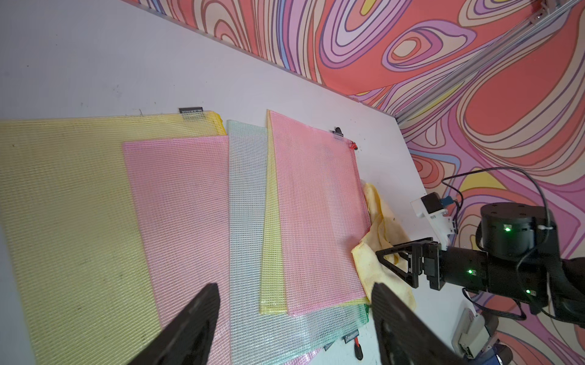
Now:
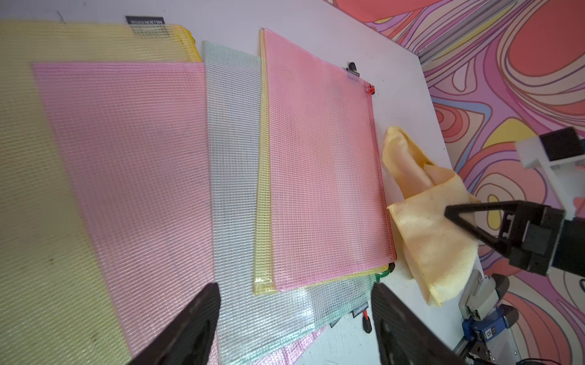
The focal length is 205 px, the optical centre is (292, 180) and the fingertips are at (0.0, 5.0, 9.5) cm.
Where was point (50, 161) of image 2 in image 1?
[127, 206]
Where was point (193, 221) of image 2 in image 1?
[215, 251]
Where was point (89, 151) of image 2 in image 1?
[151, 199]
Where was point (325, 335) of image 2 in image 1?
[319, 357]
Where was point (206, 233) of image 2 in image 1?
[224, 261]
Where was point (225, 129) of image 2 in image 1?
[241, 182]
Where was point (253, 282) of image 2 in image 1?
[259, 303]
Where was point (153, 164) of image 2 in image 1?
[190, 207]
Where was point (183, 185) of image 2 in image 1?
[210, 223]
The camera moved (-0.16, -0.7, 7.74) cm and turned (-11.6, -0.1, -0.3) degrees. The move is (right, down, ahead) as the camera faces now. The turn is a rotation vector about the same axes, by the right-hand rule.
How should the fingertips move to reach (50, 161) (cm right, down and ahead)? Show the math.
Match in image 1: (127, 206)
Lens distortion: small
With the camera's turn undone = (127, 206) rotated by (11.6, 0.1, 0.3) degrees = (128, 163)
Disparity in x = 128 - 50 = 78 px
Pixels from centre = 128 - 292 = -164 px
Depth = (focal length * move right - pixels from centre * move ahead) / disparity = (205 * (-0.16) - (-164) * 7.74) / 78 = (-32.8 - (-1269.36)) / 78 = 1236.56 / 78 = 15.9 cm
Right of the camera = (x - centre x) * depth / focal length = (50 - 292) * 15.9 / 205 = -18.8 cm
Down from the camera = (y - centre y) * depth / focal length = (161 - 180) * 15.9 / 205 = -1.5 cm
Offset = (right, down, depth) - fingertips = (-18.8, -1.5, 15.9) - (0.0, 5.0, 9.5) = (-18.8, -6.5, 6.4) cm
Between the fingers? no
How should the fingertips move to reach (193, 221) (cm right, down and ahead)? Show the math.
Match in image 1: (215, 251)
Lens distortion: small
With the camera's turn undone = (215, 251) rotated by (11.6, 0.1, 0.3) degrees = (219, 207)
Disparity in x = 219 - 193 = 26 px
Pixels from centre = 219 - 292 = -73 px
Depth = (focal length * move right - pixels from centre * move ahead) / disparity = (205 * (-0.16) - (-73) * 7.74) / 26 = (-32.8 - (-565.02)) / 26 = 532.22 / 26 = 20.5 cm
Right of the camera ~ -10.0 cm
Down from the camera ~ 3.9 cm
Offset = (right, down, depth) - fingertips = (-10.0, 3.9, 20.5) - (0.0, 5.0, 9.5) = (-10.0, -1.1, 11.0) cm
Between the fingers? no
